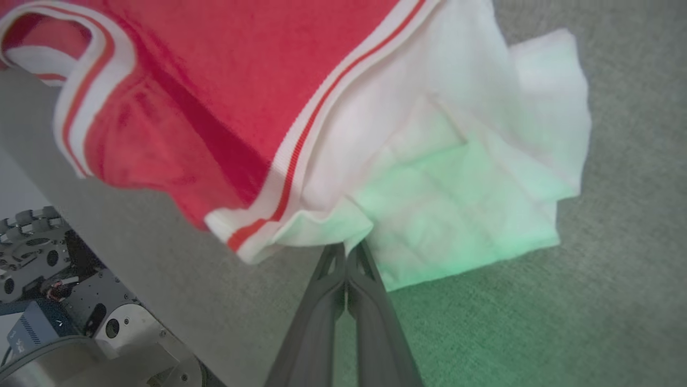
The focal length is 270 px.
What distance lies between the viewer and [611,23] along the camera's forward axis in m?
0.086

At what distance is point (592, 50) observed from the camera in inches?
3.48

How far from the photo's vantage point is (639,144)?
0.085 m
